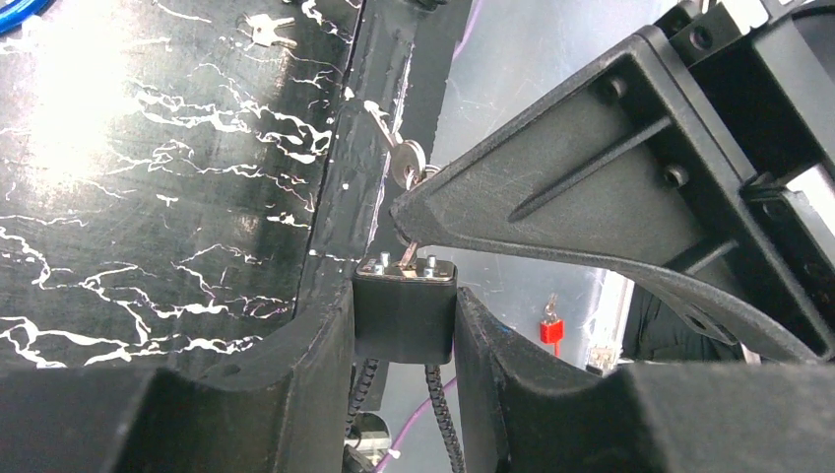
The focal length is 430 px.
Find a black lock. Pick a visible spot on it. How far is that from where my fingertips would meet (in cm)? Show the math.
Where the fingertips would meet: pixel (403, 291), depth ≈ 14.9 cm
Black lock: pixel (404, 298), depth ≈ 13.2 cm
Forward = object depth - fingertip depth = 13.2 - 14.9 = -1.7 cm
Right of the fingertips ≈ 0.1 cm
Down from the fingertips ≈ 0.0 cm
Distance = sqrt(forward^2 + right^2 + down^2) = sqrt((-1.7)^2 + 0.1^2 + 0.0^2) = 1.7 cm
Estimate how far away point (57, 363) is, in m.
0.338
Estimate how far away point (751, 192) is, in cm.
10.5
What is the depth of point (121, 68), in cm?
34.2
